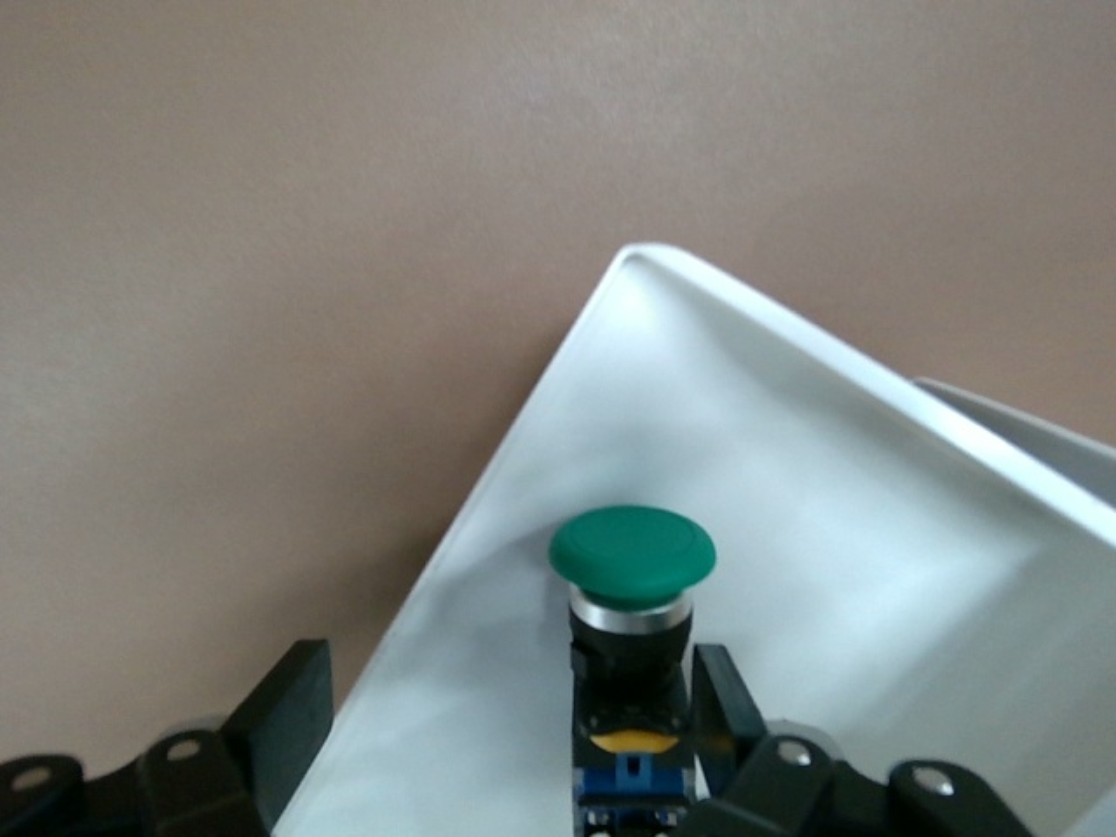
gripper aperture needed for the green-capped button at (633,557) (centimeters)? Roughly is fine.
4 centimeters
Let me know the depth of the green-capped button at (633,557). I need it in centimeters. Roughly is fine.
16 centimeters
